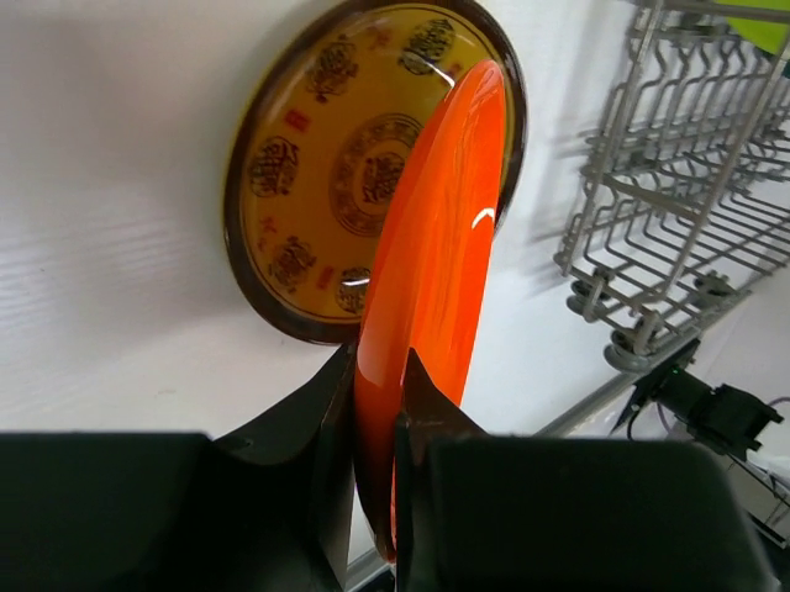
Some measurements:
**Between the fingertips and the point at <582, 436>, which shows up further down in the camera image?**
The point at <582, 436> is further down in the camera image.

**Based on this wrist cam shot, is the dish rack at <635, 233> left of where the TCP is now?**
No.

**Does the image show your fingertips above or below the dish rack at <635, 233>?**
The fingertips appear below the dish rack at <635, 233> in the image.

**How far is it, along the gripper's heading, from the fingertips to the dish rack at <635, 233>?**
Around 22 centimetres forward.

